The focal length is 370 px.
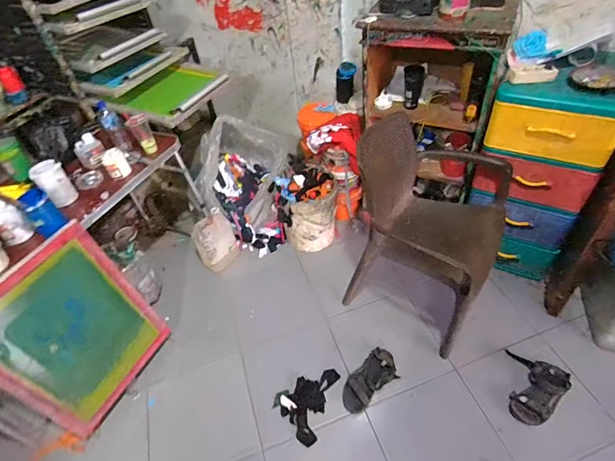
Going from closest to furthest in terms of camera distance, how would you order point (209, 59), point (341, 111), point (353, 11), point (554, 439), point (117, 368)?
1. point (554, 439)
2. point (117, 368)
3. point (353, 11)
4. point (341, 111)
5. point (209, 59)

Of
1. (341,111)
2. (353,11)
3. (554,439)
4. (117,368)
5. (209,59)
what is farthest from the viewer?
(209,59)

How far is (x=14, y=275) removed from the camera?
1147 millimetres

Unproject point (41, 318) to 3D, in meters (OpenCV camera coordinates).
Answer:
(-0.872, 0.284, 1.245)

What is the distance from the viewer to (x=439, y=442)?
4.549 feet

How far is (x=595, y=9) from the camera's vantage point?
52.10 inches

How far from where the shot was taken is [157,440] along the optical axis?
56.86 inches

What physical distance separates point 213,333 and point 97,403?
49.8 centimetres

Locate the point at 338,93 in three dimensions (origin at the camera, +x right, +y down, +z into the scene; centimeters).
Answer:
(16.3, -72.1, 191.6)

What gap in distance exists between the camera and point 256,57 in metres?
2.135

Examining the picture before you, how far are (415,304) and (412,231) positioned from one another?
358 millimetres

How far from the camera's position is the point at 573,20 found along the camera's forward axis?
1390 millimetres

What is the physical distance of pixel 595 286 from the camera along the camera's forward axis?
4.869 ft

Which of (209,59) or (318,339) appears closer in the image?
(318,339)

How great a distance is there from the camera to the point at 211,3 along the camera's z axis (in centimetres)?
200.5

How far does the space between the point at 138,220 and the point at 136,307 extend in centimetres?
85.9

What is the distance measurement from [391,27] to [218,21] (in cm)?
118.3

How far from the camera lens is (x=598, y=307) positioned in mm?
1499

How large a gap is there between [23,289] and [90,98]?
3.422 ft

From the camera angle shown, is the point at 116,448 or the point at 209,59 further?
the point at 209,59

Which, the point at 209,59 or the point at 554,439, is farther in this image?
the point at 209,59

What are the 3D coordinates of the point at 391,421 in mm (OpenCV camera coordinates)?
(305, 691, 1424)

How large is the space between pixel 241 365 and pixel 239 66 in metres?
1.706
